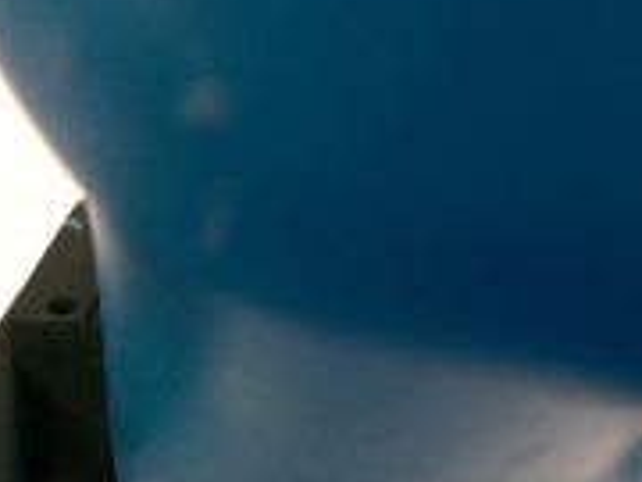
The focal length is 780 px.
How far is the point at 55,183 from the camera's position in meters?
0.218

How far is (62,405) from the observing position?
80 mm

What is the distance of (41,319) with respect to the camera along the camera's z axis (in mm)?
77

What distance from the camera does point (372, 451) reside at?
5.8 cm

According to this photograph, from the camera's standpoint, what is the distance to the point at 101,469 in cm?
8.3

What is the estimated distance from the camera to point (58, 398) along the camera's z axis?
80mm

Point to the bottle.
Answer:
[501, 41]

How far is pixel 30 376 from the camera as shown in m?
0.078

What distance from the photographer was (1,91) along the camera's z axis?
0.242m
